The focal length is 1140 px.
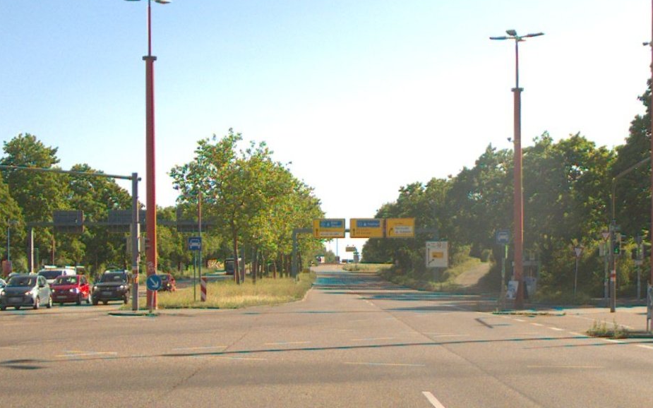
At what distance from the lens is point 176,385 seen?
625 inches

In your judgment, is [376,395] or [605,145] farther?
[605,145]

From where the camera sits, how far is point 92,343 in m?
25.2

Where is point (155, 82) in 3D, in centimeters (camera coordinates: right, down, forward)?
(-720, -489, 4842)

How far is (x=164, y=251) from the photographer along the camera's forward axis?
4346 cm

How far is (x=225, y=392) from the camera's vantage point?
48.9 ft

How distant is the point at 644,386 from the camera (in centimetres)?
1613

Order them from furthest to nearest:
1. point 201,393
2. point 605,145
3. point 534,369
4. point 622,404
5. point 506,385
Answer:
point 605,145 → point 534,369 → point 506,385 → point 201,393 → point 622,404

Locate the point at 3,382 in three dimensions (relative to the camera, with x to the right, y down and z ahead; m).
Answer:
(-4.62, 2.44, 16.21)

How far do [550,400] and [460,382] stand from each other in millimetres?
2432

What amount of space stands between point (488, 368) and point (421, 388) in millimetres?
3592

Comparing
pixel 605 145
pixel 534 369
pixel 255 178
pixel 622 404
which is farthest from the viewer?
pixel 255 178

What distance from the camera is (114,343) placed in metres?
25.3

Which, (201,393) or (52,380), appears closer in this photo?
(201,393)

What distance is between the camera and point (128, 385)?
623 inches

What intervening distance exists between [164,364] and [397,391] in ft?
18.3

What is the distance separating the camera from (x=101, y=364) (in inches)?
765

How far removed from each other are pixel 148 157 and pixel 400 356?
92.4 feet

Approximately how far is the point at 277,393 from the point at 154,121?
113 ft

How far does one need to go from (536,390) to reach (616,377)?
105 inches

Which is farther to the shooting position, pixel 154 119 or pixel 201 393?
pixel 154 119

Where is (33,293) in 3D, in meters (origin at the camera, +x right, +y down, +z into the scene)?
(-13.03, 3.78, 50.49)

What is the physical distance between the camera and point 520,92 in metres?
55.5
